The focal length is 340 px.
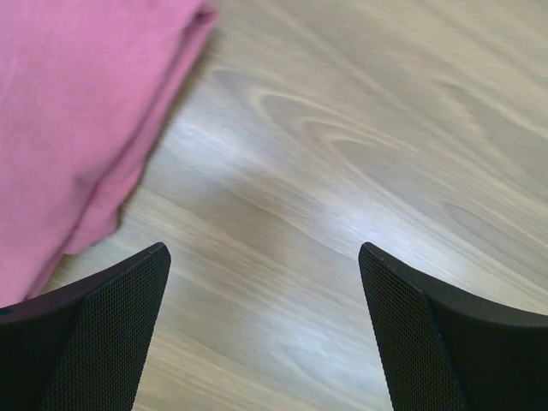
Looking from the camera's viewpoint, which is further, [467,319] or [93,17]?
[93,17]

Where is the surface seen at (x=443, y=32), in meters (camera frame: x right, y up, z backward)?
(0.119, 0.126, -0.236)

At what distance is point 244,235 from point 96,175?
9.8 cm

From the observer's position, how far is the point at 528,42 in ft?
0.798

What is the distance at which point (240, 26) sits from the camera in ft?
0.721

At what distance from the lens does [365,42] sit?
0.230 metres

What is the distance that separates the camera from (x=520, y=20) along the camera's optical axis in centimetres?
24.1

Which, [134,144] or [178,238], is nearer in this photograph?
[134,144]

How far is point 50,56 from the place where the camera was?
0.175 metres

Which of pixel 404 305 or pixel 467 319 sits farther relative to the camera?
pixel 404 305

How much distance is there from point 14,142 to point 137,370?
0.468ft

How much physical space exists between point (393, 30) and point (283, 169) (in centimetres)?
12.4

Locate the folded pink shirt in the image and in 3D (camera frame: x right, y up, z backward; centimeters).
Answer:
(68, 111), at (-11.2, 5.3, -18.0)

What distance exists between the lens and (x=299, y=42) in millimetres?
225

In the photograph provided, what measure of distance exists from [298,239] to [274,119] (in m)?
0.084

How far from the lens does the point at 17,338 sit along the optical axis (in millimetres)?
64

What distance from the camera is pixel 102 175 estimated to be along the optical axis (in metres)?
0.197

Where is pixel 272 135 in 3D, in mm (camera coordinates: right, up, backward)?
(-2, 50, -228)
